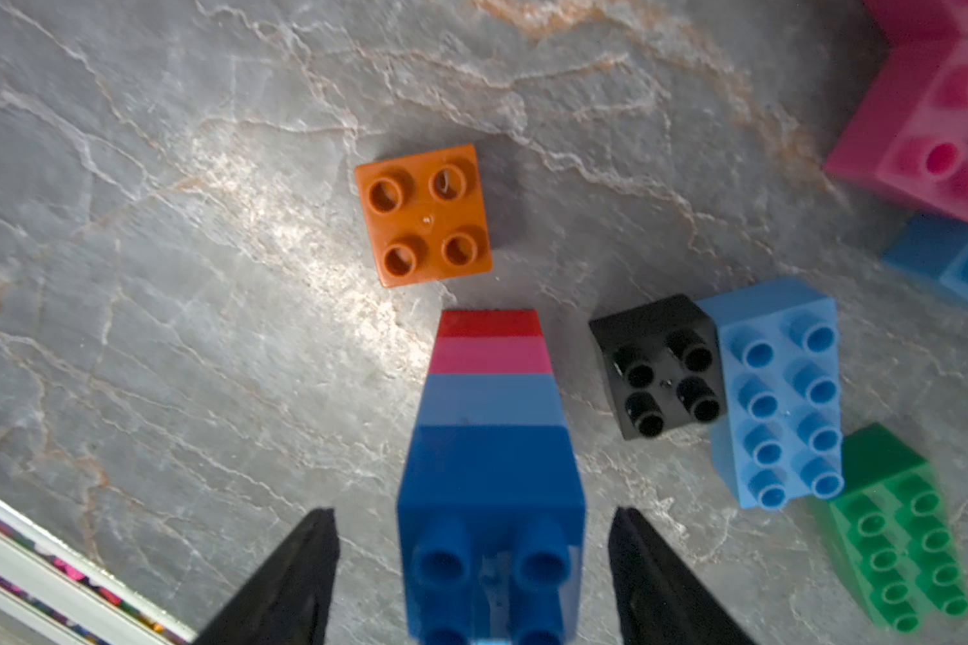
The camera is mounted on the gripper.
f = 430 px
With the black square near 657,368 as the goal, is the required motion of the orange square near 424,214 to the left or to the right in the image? Right
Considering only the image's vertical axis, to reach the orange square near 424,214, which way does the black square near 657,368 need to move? Up
